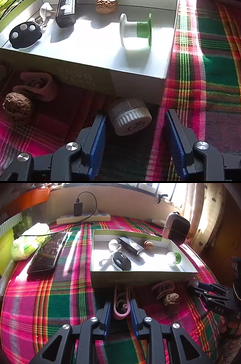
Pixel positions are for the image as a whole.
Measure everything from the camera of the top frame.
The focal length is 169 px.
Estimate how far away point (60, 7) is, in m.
0.207
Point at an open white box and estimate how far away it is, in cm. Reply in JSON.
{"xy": [136, 80], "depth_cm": 11.5}
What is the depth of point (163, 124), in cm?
12.5
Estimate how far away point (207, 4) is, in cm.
23.6
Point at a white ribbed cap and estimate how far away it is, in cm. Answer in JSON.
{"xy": [129, 116], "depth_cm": 10.6}
